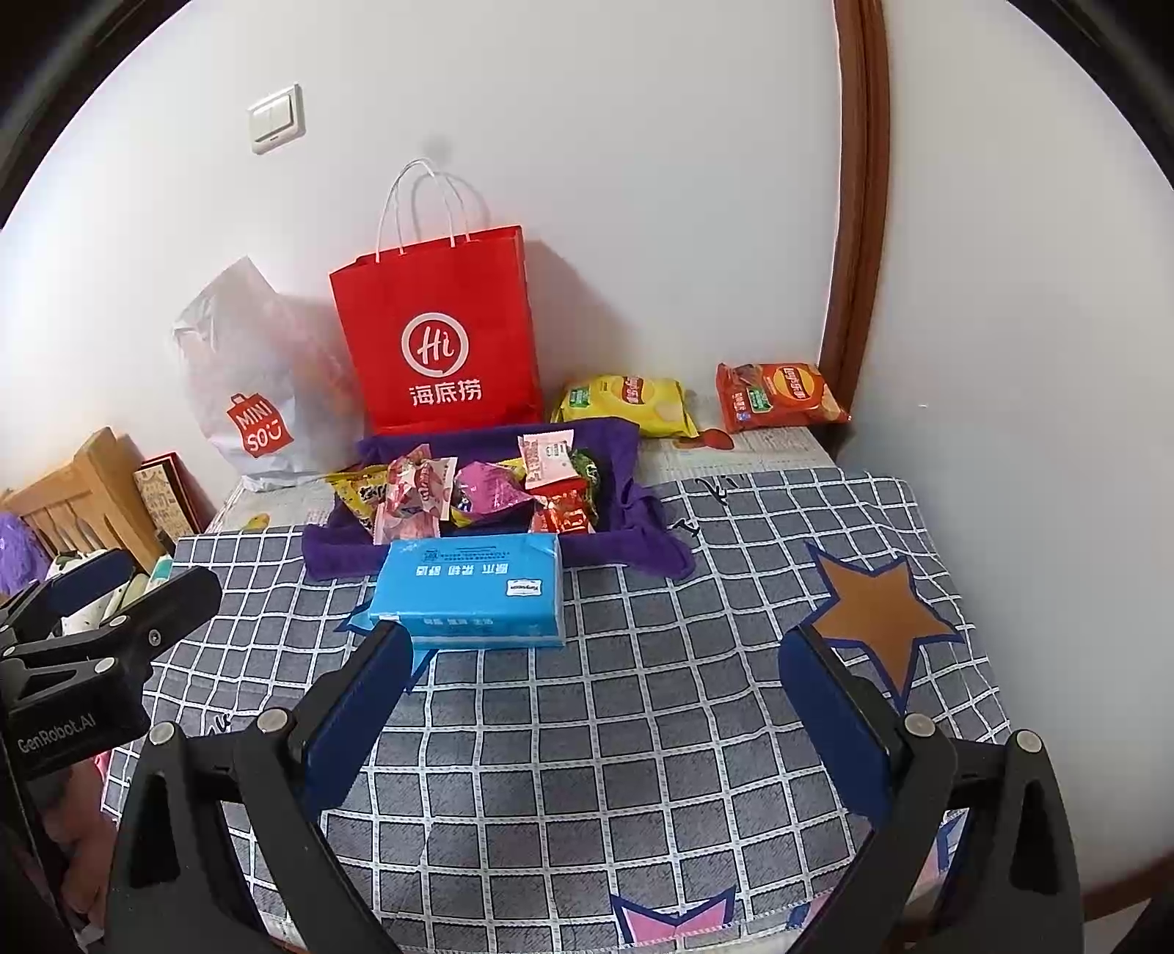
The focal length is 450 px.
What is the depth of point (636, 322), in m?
0.605
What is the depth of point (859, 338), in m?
0.577
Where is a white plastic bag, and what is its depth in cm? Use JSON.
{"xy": [271, 382], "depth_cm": 43.6}
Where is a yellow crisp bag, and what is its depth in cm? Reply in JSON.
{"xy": [650, 402], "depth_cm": 59.2}
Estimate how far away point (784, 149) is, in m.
0.435
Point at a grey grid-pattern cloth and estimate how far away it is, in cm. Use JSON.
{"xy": [646, 763], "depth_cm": 27.4}
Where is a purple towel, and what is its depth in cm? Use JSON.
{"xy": [633, 534], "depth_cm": 40.7}
